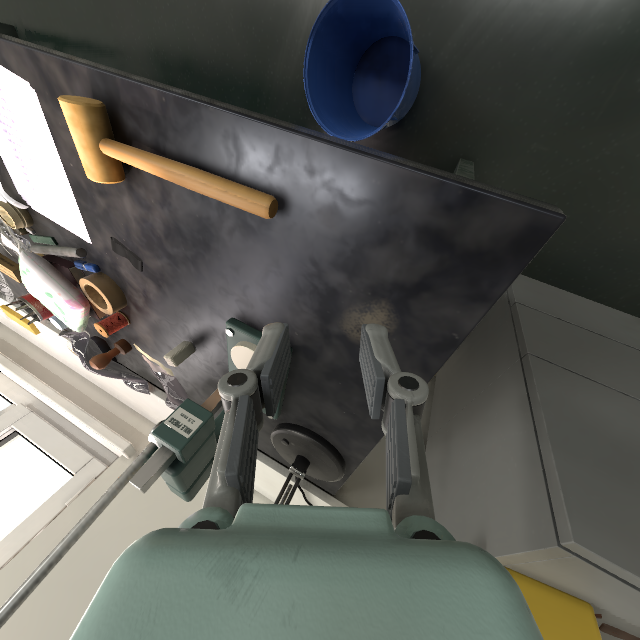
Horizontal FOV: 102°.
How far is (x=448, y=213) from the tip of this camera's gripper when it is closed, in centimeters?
15.5

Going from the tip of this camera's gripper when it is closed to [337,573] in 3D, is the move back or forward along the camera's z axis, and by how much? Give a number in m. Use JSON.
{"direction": "back", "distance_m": 0.094}

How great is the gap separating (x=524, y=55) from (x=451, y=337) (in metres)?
0.807

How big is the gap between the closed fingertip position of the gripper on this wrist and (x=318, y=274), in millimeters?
165

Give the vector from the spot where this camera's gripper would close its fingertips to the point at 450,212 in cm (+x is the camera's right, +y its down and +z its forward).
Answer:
(9.8, -10.2, 6.5)

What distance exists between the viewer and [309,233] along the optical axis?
26.1cm

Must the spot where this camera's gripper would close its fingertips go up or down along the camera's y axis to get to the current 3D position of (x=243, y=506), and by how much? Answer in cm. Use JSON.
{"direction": "down", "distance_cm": 2.0}

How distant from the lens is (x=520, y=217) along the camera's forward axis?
0.601ft

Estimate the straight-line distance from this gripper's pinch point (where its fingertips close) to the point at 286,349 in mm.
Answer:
20

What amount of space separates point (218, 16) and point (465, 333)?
1217mm

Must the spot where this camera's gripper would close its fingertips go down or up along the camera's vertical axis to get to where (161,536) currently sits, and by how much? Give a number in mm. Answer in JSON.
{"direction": "down", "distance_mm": 20}

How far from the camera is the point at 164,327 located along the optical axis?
515 mm

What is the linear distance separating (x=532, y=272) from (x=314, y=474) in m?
0.899

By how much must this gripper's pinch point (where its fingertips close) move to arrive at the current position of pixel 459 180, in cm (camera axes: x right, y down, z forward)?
(10.1, -12.2, 5.6)

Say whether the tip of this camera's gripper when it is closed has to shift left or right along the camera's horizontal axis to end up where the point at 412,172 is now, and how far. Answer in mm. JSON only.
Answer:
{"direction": "right", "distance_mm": 68}

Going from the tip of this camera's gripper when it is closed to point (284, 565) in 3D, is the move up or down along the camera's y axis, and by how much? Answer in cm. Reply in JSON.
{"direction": "down", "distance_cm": 2.1}

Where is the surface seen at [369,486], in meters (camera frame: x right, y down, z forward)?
(0.128, 0.430, 0.669)

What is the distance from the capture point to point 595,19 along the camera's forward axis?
0.543m

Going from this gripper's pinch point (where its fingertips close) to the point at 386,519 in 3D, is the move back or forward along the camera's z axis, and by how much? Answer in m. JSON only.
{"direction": "back", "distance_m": 0.083}

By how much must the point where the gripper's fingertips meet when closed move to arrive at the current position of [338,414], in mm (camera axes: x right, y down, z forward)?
(28, 135, 287)
